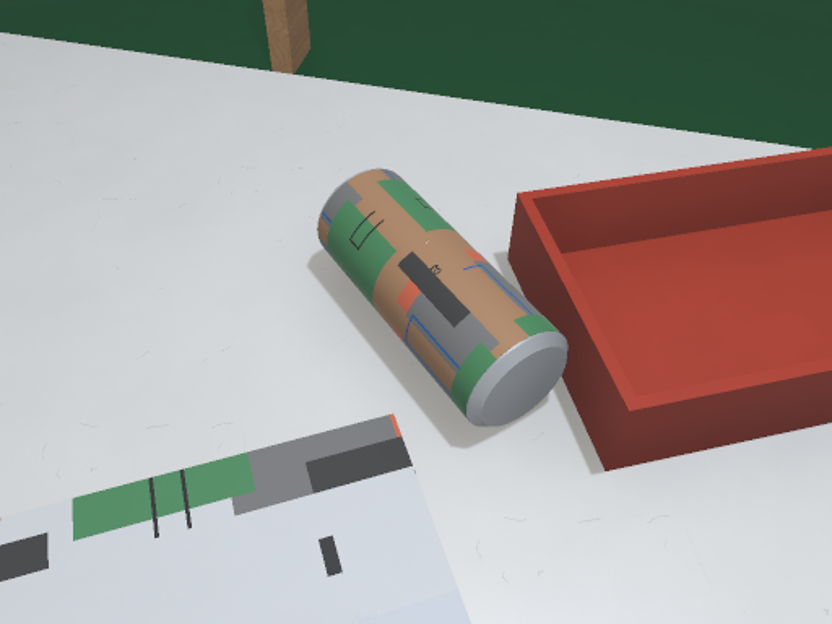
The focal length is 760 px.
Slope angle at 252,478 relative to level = 0 degrees
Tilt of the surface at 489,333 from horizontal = 20 degrees
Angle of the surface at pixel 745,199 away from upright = 0 degrees
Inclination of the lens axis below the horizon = 48 degrees
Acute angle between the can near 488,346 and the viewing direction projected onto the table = 35 degrees
